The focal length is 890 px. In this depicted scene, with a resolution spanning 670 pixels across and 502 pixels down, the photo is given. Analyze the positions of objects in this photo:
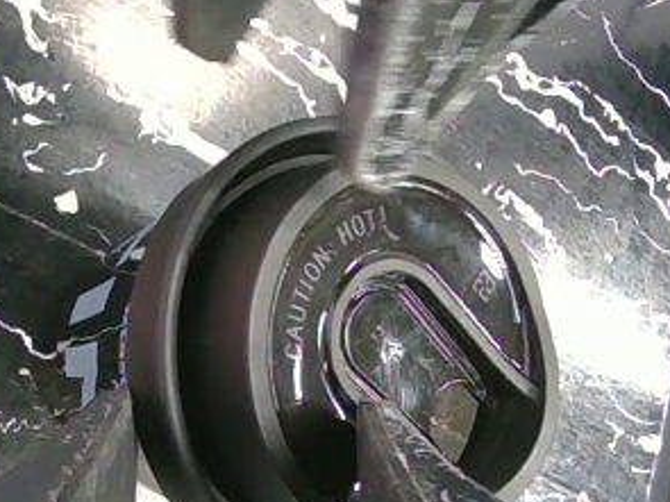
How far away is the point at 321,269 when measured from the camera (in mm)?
148

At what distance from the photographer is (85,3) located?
243mm

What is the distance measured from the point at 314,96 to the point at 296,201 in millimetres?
145

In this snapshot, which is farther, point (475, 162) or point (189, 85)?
point (475, 162)

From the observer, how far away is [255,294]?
137 millimetres

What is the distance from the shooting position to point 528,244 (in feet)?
1.091

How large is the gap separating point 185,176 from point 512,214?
13.1cm

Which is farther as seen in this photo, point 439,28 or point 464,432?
point 464,432

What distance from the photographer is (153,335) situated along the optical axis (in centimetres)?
13.9

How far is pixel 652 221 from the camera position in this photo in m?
0.377

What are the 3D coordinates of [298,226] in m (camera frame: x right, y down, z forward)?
(-0.006, -0.004, 0.144)

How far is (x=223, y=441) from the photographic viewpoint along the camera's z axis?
0.139 m

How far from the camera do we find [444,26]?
0.119 meters

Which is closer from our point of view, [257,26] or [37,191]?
[37,191]

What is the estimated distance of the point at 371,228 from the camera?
155 millimetres

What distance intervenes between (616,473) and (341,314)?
0.237 m

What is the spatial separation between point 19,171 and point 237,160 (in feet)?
0.321

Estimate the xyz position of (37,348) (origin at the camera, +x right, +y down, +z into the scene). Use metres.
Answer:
(-0.077, 0.025, 0.223)

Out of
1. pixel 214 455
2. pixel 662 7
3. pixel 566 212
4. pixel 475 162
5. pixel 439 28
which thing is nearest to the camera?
pixel 439 28

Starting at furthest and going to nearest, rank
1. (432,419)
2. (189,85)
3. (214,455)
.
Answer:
(189,85) > (432,419) > (214,455)

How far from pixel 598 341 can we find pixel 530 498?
0.069 meters

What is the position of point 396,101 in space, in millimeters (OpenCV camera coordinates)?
(8, -20, 123)

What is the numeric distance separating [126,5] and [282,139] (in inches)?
4.52
